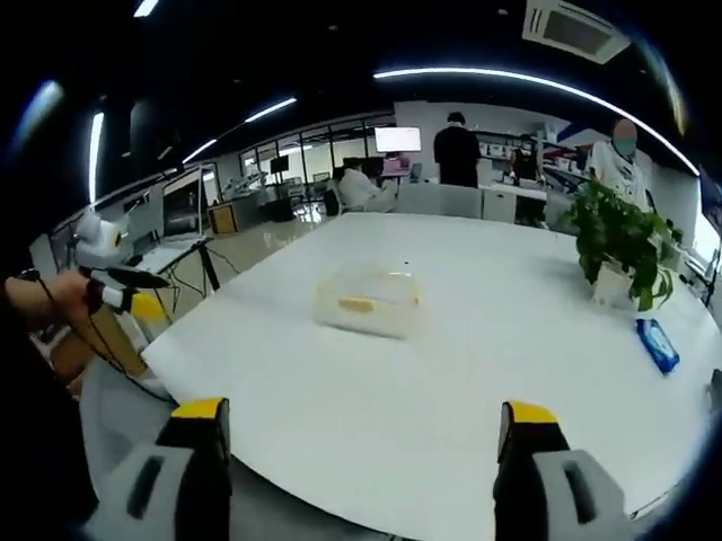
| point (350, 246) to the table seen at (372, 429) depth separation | 55.8 centimeters |
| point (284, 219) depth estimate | 495.2 centimeters |
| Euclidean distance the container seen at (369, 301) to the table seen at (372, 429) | 21.0 centimeters |
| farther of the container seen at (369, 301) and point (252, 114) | point (252, 114) |
